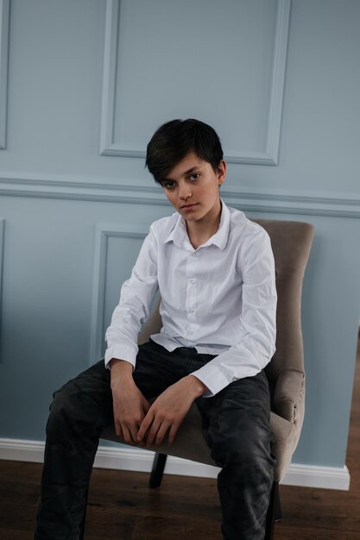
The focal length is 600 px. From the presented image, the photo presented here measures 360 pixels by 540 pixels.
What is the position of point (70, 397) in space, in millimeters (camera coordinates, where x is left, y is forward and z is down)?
(243, 1317, 282)

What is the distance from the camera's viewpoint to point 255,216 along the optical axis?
182 cm

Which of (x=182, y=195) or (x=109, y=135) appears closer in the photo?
(x=182, y=195)

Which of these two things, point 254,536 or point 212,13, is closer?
point 254,536

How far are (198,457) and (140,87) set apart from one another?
1077 millimetres

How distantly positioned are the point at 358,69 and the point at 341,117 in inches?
5.7

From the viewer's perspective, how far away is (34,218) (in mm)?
1864

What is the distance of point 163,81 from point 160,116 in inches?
4.1

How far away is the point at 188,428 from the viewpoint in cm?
132

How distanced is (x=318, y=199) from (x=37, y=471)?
4.04ft

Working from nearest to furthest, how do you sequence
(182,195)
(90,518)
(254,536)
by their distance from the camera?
(254,536)
(182,195)
(90,518)

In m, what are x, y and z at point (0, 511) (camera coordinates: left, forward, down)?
(0.50, 1.66, 0.68)

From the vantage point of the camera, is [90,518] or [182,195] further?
[90,518]

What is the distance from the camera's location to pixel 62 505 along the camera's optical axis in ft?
4.03

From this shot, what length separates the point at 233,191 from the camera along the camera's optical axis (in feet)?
5.90

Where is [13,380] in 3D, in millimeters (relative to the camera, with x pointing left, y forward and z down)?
(548, 1957, 365)

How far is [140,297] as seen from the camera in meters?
1.55

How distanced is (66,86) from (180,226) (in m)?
0.62

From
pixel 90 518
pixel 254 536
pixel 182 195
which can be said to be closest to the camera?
pixel 254 536

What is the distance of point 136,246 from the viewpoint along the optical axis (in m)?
1.87

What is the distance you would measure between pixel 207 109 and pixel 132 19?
0.34 m

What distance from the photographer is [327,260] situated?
1.82m

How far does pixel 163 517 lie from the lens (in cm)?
169
